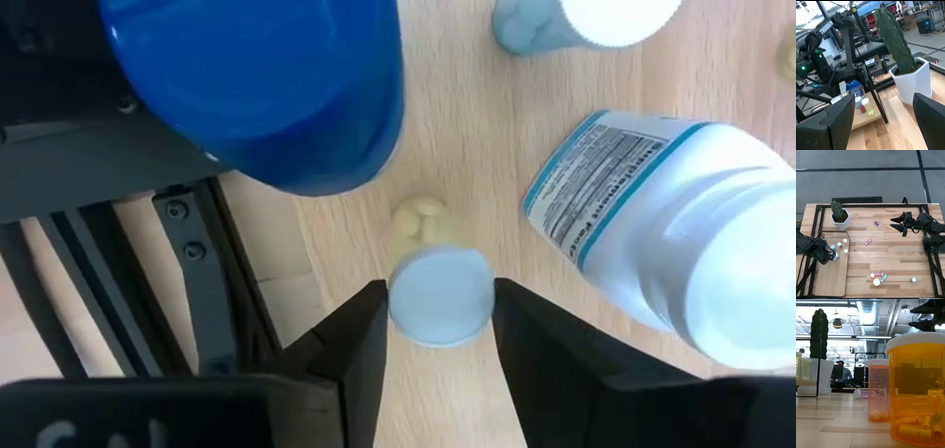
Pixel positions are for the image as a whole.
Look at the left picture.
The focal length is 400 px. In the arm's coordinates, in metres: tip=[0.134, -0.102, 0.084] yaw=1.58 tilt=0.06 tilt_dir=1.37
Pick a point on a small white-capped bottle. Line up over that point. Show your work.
Small white-capped bottle: pixel (438, 291)
Spot straight below the gripper: (439, 297)
Error right in the image ≈ -0.001 m
Error up in the image ≈ 0.007 m
Image right, in the arm's axes = (cos(yaw), sin(yaw)) = (cos(1.58), sin(1.58)) = (-0.009, 1.000)
Image up, in the arm's axes = (-sin(yaw), cos(yaw)) = (-1.000, -0.009)
Move = error right × image right + error up × image up = -0.001 × (-0.009, 1.000) + 0.007 × (-1.000, -0.009) = (-0.007, -0.001) m
New position = tip + move = (0.134, -0.102) + (-0.007, -0.001) = (0.127, -0.103) m
Length of the move = √((-0.007)² + (-0.001)²) = 0.007 m
Lined up before moving (within 0.02 m)? 0.007 < 0.02, so yes
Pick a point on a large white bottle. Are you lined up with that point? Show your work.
Large white bottle: pixel (677, 224)
Spot straight below the gripper: (439, 297)
Error right in the image ≈ 0.047 m
Error up in the image ≈ 0.027 m
Image right, in the arm's axes = (cos(yaw), sin(yaw)) = (cos(1.58), sin(1.58)) = (-0.009, 1.000)
Image up, in the arm's axes = (-sin(yaw), cos(yaw)) = (-1.000, -0.009)
Move = error right × image right + error up × image up = 0.047 × (-0.009, 1.000) + 0.027 × (-1.000, -0.009) = (-0.027, 0.047) m
New position = tip + move = (0.134, -0.102) + (-0.027, 0.047) = (0.107, -0.055) m
Length of the move = √((-0.027)² + 0.047²) = 0.054 m
Lined up (within 0.02 m)? 0.054 ≥ 0.02, so no
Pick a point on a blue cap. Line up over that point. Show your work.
Blue cap: pixel (268, 81)
Spot straight below the gripper: (439, 297)
Error right in the image ≈ -0.030 m
Error up in the image ≈ 0.056 m
Image right, in the arm's axes = (cos(yaw), sin(yaw)) = (cos(1.58), sin(1.58)) = (-0.009, 1.000)
Image up, in the arm's axes = (-sin(yaw), cos(yaw)) = (-1.000, -0.009)
Move = error right × image right + error up × image up = -0.030 × (-0.009, 1.000) + 0.056 × (-1.000, -0.009) = (-0.056, -0.031) m
New position = tip + move = (0.134, -0.102) + (-0.056, -0.031) = (0.078, -0.133) m
Length of the move = √((-0.056)² + (-0.031)²) = 0.064 m
Lined up before moving (within 0.02 m)? 0.064 ≥ 0.02, so no
